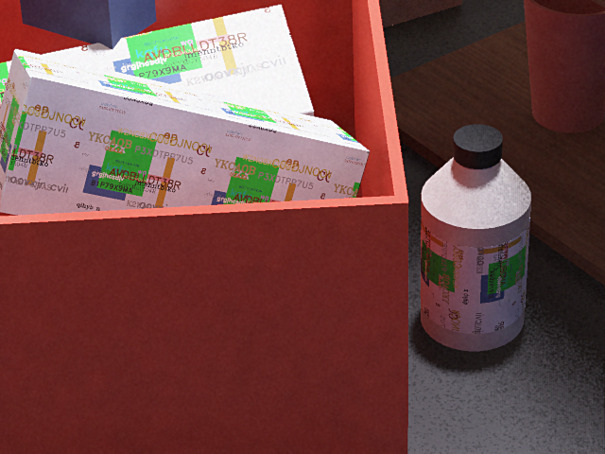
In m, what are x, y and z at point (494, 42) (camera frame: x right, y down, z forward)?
(0.159, -0.152, 1.333)

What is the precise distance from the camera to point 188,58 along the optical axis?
1.062 metres

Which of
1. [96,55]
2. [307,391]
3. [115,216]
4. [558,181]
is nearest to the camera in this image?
[115,216]

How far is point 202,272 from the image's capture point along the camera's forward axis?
0.832 metres

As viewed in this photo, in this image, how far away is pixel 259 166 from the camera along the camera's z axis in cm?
88.9

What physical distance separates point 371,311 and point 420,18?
586 millimetres

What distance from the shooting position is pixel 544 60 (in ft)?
3.895

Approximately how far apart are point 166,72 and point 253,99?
62mm

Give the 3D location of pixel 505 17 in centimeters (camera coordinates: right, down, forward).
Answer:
(17.4, -17.9, 138.5)

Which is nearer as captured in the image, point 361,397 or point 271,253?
point 271,253

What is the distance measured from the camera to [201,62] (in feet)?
3.478

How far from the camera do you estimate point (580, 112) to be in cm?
120.9

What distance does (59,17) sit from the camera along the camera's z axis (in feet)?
3.541

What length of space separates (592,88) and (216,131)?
1.367 feet

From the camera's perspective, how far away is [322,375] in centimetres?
87.8

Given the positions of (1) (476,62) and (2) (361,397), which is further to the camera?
(1) (476,62)

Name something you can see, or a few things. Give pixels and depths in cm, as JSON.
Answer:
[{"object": "bottle", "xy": [475, 245], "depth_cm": 99.5}]

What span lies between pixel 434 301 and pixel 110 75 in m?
0.268
